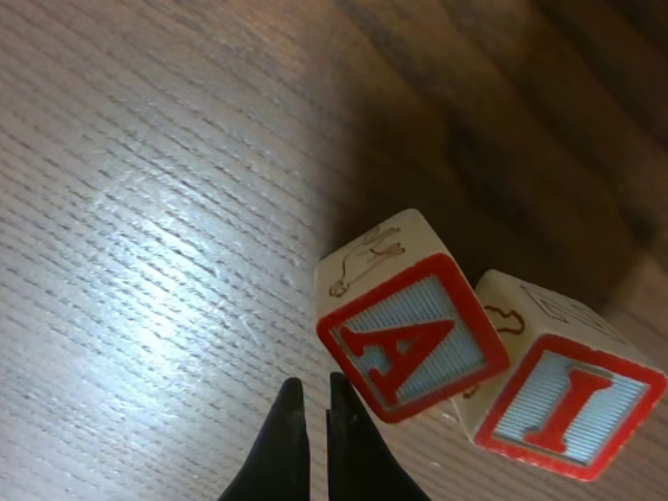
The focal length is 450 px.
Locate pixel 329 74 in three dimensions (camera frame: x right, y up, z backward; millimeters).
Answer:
(-1, 38, -98)

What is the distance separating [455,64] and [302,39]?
3.3 centimetres

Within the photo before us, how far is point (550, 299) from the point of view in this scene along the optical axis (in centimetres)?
10.7

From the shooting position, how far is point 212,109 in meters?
0.10

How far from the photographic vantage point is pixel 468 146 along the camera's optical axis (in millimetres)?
104

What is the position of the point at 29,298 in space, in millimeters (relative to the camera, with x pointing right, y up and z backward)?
(-82, -13, -115)

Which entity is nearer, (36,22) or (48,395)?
(36,22)

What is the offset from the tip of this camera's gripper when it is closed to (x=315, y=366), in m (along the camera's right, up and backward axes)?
(0.001, 0.003, -0.029)

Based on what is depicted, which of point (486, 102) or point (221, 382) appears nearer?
point (486, 102)

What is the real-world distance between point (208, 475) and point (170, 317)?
0.181 ft

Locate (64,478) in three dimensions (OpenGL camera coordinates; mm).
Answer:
(-85, -72, -137)

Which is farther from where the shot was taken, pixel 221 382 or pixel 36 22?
pixel 221 382

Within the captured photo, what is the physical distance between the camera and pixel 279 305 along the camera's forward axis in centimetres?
11.7

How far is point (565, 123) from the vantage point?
103 mm

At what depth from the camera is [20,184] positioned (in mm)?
105

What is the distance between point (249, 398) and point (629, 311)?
0.10 m

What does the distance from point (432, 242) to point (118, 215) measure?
7.5cm

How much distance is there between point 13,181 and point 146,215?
0.03 m

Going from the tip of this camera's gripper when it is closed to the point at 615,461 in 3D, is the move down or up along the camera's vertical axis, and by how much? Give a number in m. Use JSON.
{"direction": "down", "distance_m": 0.027}

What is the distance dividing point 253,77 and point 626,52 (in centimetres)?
7.9

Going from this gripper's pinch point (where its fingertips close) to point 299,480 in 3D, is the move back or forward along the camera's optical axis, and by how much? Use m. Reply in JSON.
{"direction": "back", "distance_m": 0.035}

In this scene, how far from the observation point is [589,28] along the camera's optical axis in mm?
96

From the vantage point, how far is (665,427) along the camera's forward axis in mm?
132

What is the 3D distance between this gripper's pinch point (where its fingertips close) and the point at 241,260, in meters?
0.04

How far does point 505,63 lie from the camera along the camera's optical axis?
0.323ft
